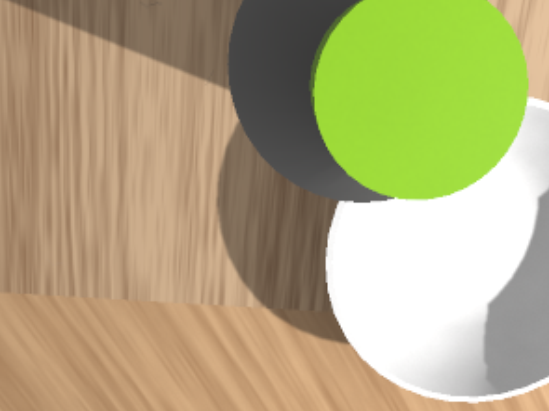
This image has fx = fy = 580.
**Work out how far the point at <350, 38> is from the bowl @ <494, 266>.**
Around 9.1 inches.

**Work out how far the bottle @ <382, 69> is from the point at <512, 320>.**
Around 9.5 inches.

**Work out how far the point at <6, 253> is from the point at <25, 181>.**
Around 1.4 inches.

